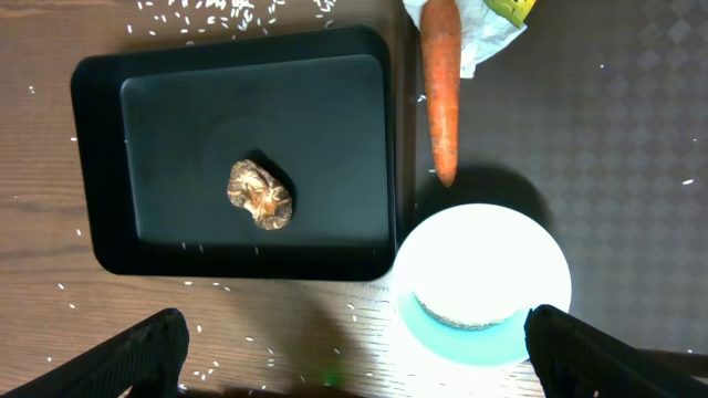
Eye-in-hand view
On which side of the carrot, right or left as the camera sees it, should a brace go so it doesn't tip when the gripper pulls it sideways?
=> left
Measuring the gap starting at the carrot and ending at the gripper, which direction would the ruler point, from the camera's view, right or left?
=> left
